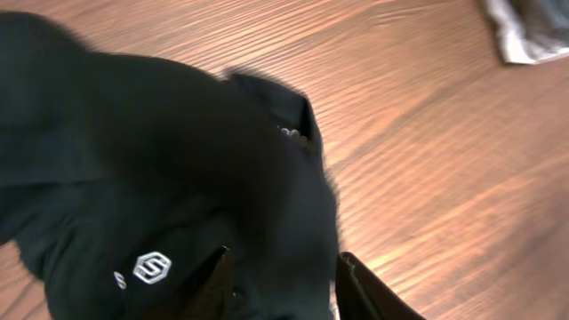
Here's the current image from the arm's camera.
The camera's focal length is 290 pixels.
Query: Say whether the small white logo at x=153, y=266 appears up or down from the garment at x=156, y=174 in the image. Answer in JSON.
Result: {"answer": "down"}
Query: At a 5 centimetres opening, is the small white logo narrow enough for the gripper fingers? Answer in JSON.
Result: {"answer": true}
